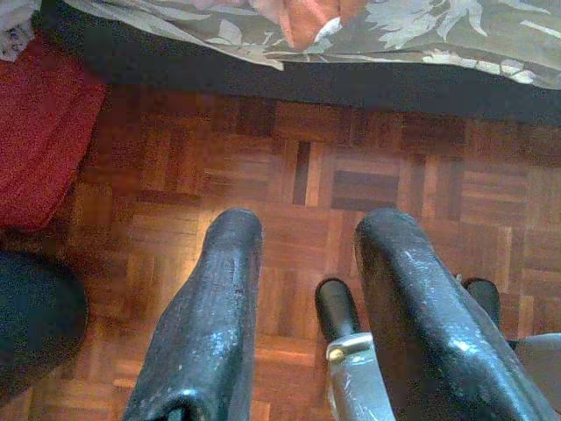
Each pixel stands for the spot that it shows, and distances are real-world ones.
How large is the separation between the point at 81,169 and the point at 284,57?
484 millimetres

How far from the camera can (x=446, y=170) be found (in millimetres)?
681

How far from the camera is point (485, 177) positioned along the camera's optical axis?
678 mm

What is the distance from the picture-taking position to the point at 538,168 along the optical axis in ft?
2.237

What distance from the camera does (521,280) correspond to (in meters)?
0.659

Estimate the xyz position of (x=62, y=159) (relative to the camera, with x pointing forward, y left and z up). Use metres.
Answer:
(0.610, 0.386, 0.090)

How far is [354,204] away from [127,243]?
446 mm

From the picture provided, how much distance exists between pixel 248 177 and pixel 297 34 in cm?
41.4

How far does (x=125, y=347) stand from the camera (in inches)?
26.24

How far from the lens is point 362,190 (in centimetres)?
68.2

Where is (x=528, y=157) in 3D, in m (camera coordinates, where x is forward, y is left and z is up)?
(0.683, -0.479, 0.104)

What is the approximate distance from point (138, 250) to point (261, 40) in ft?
1.527

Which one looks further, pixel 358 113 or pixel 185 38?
pixel 358 113

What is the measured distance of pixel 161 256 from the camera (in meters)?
0.679

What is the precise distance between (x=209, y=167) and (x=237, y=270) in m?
0.645

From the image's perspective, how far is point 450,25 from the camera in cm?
36.9

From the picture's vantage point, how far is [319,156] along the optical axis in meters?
0.689

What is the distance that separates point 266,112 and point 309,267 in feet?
1.026

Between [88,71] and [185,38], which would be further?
[88,71]

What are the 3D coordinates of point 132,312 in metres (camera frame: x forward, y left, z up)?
(0.671, 0.289, -0.196)

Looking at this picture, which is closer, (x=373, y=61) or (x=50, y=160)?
(x=373, y=61)
